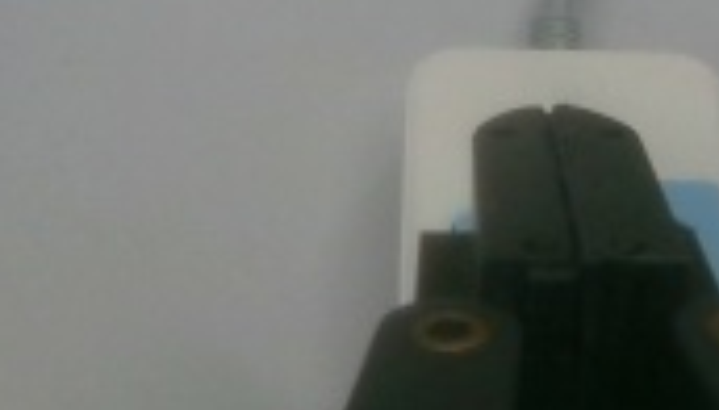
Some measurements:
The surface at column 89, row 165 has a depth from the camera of 22.3 cm.
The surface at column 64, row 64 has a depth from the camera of 23.5 cm.
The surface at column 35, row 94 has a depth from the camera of 23.2 cm.
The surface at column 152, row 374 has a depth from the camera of 20.1 cm.
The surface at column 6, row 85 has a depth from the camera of 23.4 cm.
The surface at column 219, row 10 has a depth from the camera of 24.0 cm.
